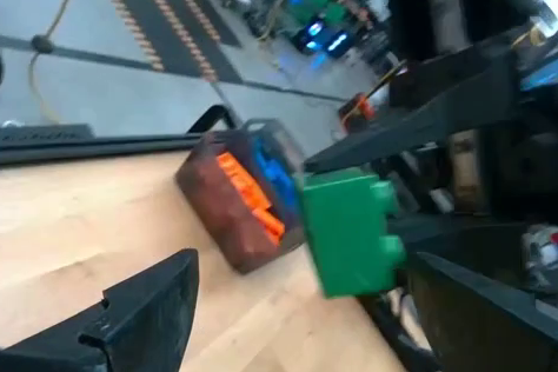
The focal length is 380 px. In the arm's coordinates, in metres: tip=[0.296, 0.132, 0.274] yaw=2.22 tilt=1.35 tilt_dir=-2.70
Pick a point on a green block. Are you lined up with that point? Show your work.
Green block: at (349, 200)
Going straight down, the gripper lands at: (304, 271)
Gap right in the picture ≈ -0.004 m
Gap up in the picture ≈ 0.010 m
Picture right, in the arm's axes = (cos(yaw), sin(yaw)) = (cos(2.22), sin(2.22)) = (-0.605, 0.797)
Picture up, in the arm's axes = (-sin(yaw), cos(yaw)) = (-0.797, -0.605)
Move = gap right × picture right + gap up × picture up = -0.004 × (-0.605, 0.797) + 0.010 × (-0.797, -0.605) = (-0.006, -0.009) m
Goal = tip + move = (0.296, 0.132) + (-0.006, -0.009) = (0.290, 0.123) m
Distance to move = √((-0.006)² + (-0.009)²) = 0.011 m
Lined up (within 0.02 m)? 0.011 < 0.02, so yes
